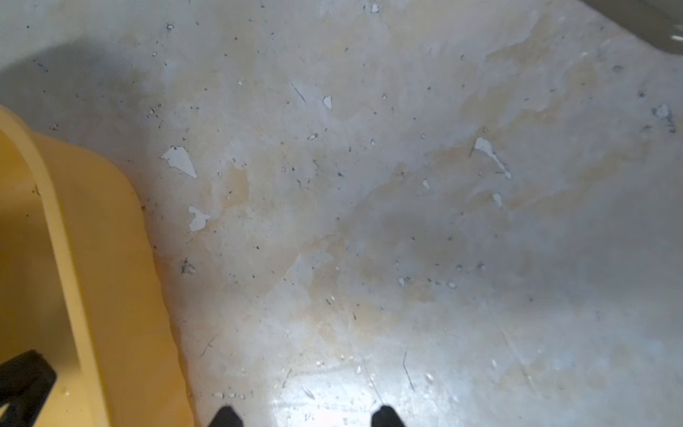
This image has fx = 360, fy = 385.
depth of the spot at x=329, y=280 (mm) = 165
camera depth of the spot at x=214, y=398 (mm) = 166
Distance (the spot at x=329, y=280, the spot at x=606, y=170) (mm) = 117
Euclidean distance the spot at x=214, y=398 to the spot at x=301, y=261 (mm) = 77
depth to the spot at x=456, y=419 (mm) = 162
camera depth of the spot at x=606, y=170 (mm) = 161
